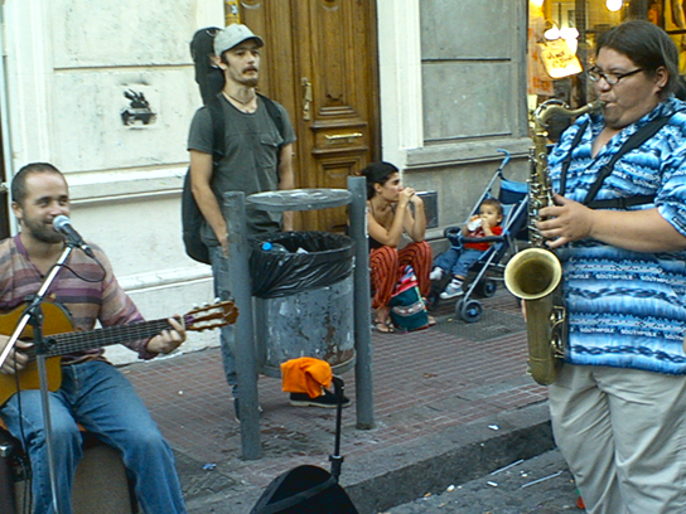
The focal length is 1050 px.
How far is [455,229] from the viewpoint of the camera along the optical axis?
8423mm

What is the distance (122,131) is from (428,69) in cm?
288

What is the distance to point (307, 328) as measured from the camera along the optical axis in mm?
5002

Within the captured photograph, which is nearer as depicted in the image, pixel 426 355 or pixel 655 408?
pixel 655 408

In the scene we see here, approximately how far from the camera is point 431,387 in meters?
6.14

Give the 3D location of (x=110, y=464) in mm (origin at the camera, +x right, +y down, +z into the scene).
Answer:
(-894, 799, 4108)

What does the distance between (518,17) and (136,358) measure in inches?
189

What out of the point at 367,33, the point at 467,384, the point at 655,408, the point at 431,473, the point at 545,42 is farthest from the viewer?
the point at 545,42

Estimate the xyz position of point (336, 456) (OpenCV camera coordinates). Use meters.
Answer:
(-0.02, 0.58, 3.06)

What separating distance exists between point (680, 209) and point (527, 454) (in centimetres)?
238

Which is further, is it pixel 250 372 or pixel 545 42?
pixel 545 42

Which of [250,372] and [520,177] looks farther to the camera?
[520,177]

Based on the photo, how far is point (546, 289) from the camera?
3.55m

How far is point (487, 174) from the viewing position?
9.08m

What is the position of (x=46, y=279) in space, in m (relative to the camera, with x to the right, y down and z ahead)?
(-1.07, 0.08, 3.86)

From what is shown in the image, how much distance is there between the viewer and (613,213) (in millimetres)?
3369

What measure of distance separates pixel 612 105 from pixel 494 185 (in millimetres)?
5725

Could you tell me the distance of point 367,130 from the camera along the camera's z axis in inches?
337

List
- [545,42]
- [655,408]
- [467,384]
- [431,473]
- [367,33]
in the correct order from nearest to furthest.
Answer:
[655,408] < [431,473] < [467,384] < [367,33] < [545,42]

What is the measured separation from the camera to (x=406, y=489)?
15.9 ft

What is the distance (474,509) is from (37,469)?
1.97 meters

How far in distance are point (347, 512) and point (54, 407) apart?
1.34 m

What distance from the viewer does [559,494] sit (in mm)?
4820
